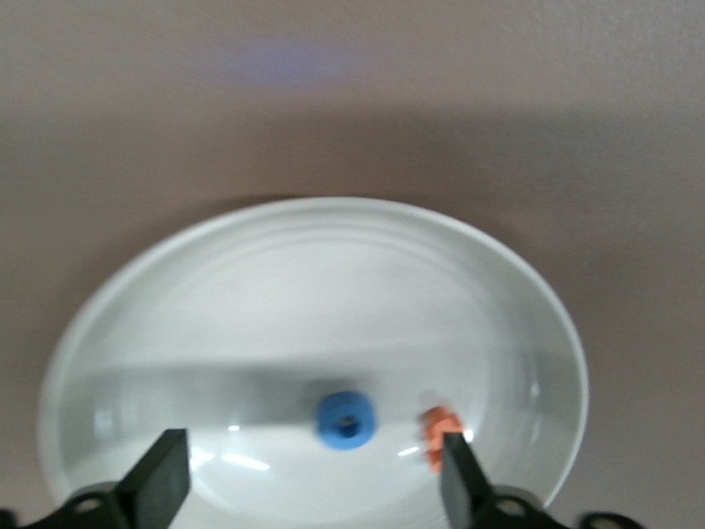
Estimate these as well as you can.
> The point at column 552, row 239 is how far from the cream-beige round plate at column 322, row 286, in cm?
Looks like 8.8 cm.
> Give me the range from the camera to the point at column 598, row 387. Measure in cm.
It's about 20.7 cm away.
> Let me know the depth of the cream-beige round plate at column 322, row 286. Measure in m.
0.170 m, roughly.
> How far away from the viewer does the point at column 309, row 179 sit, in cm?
I'd say 15.8 cm.
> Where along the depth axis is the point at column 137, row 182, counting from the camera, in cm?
Its depth is about 15.2 cm.
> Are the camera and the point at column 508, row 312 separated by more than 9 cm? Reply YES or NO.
YES
